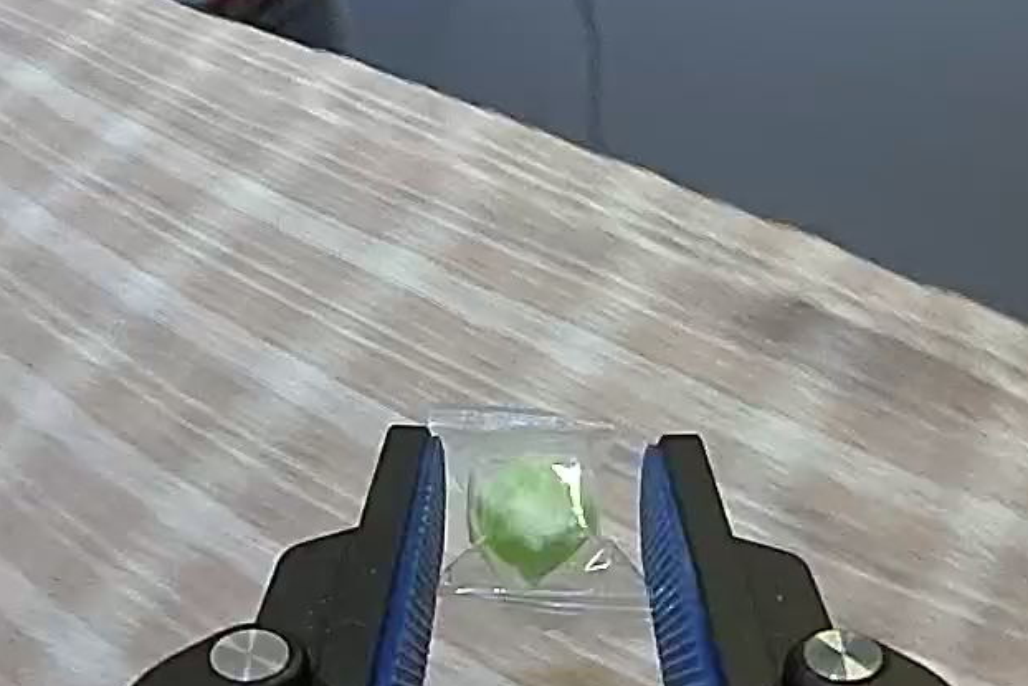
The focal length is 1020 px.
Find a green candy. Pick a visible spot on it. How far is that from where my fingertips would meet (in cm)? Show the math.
Where the fingertips would meet: at (537, 483), depth ≈ 12.9 cm
Green candy: at (528, 506), depth ≈ 12.6 cm
Ahead = object depth - fingertip depth = 12.6 - 12.9 = -0.3 cm
Right of the fingertips ≈ -0.1 cm
Down from the fingertips ≈ 0.2 cm
Distance = √(ahead² + right² + down²) = √((-0.3)² + (-0.1)² + 0.2²) = 0.4 cm
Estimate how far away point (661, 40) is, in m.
0.750
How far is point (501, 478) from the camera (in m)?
0.129
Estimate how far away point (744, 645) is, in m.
0.082
